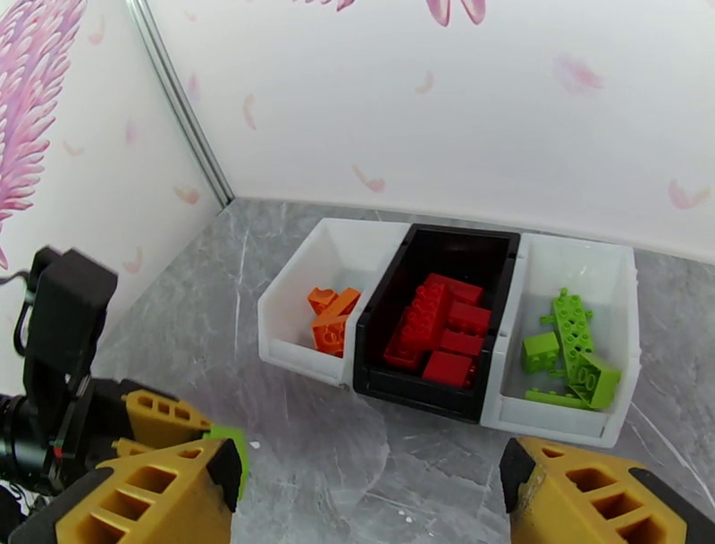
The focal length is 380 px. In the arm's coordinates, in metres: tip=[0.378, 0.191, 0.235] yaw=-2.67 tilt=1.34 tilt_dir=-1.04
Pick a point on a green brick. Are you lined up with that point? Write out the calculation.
Green brick: at (542, 350)
Going straight down, the gripper lands at: (441, 543)
Error right in the picture ≈ 0.110 m
Error up in the picture ≈ 0.146 m
Picture right, in the arm's axes = (cos(yaw), sin(yaw)) = (cos(-2.67), sin(-2.67)) = (-0.891, -0.454)
Picture up, in the arm's axes = (-sin(yaw), cos(yaw)) = (0.454, -0.891)
Move = error right × picture right + error up × picture up = 0.110 × (-0.891, -0.454) + 0.146 × (0.454, -0.891) = (-0.032, -0.180) m
New position = tip + move = (0.378, 0.191) + (-0.032, -0.180) = (0.346, 0.011) m
Length of the move = √((-0.032)² + (-0.180)²) = 0.183 m
Lined up (within 0.02 m)? 0.183 ≥ 0.02, so no
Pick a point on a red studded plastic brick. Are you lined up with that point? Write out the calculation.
Red studded plastic brick: at (448, 369)
Going straight down, the gripper lands at: (441, 543)
Error right in the picture ≈ 0.024 m
Error up in the picture ≈ 0.149 m
Picture right, in the arm's axes = (cos(yaw), sin(yaw)) = (cos(-2.67), sin(-2.67)) = (-0.891, -0.454)
Picture up, in the arm's axes = (-sin(yaw), cos(yaw)) = (0.454, -0.891)
Move = error right × picture right + error up × picture up = 0.024 × (-0.891, -0.454) + 0.149 × (0.454, -0.891) = (0.046, -0.144) m
New position = tip + move = (0.378, 0.191) + (0.046, -0.144) = (0.424, 0.047) m
Length of the move = √(0.046² + (-0.144)²) = 0.151 m
Lined up (within 0.02 m)? 0.151 ≥ 0.02, so no
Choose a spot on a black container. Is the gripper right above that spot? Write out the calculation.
Black container: at (477, 258)
Going straight down, the gripper lands at: (441, 543)
Error right in the picture ≈ 0.076 m
Error up in the picture ≈ 0.264 m
Picture right, in the arm's axes = (cos(yaw), sin(yaw)) = (cos(-2.67), sin(-2.67)) = (-0.891, -0.454)
Picture up, in the arm's axes = (-sin(yaw), cos(yaw)) = (0.454, -0.891)
Move = error right × picture right + error up × picture up = 0.076 × (-0.891, -0.454) + 0.264 × (0.454, -0.891) = (0.052, -0.270) m
New position = tip + move = (0.378, 0.191) + (0.052, -0.270) = (0.430, -0.079) m
Length of the move = √(0.052² + (-0.270)²) = 0.275 m
Lined up (within 0.02 m)? 0.275 ≥ 0.02, so no
